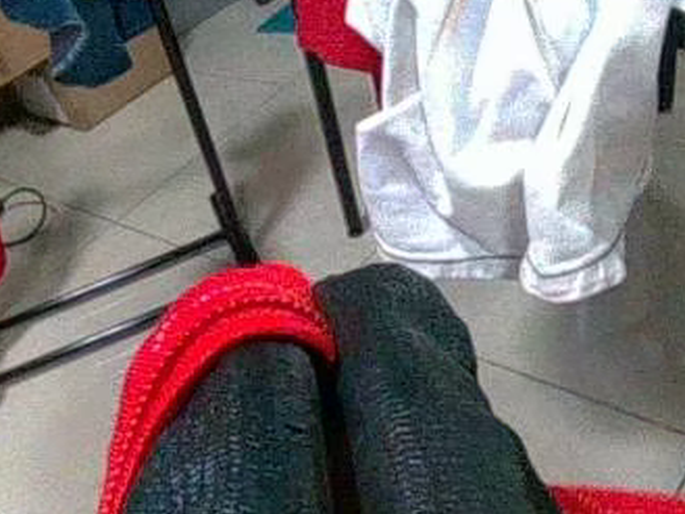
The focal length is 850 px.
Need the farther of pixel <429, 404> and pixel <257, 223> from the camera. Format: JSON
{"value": "pixel <257, 223>"}

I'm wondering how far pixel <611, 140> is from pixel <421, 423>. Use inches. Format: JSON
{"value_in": 12.0}

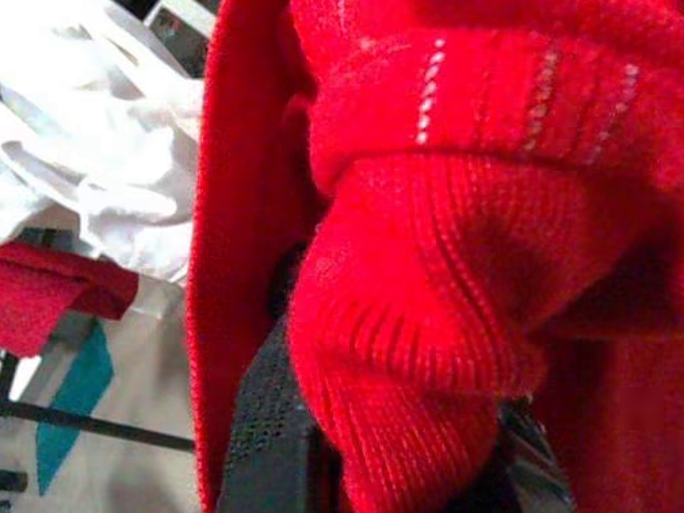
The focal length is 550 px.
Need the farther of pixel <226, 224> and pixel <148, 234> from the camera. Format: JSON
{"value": "pixel <148, 234>"}

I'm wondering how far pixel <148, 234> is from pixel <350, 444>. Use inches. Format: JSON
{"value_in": 13.9}

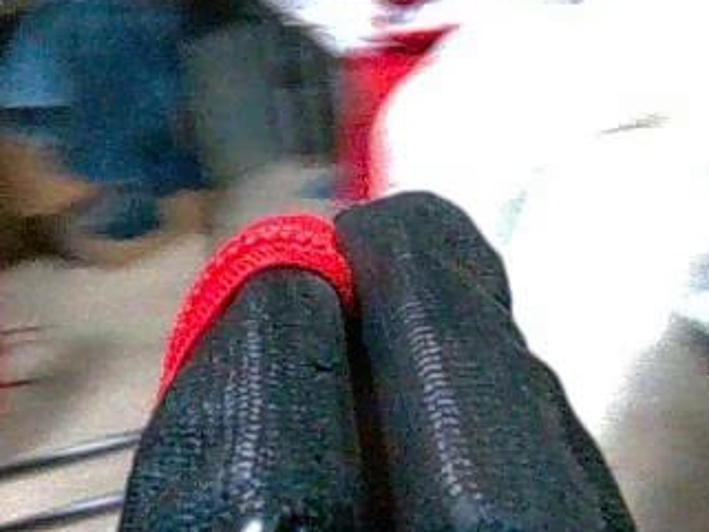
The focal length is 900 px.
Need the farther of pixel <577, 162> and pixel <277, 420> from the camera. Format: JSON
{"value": "pixel <577, 162>"}

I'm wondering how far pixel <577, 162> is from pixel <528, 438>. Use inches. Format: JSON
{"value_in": 16.1}

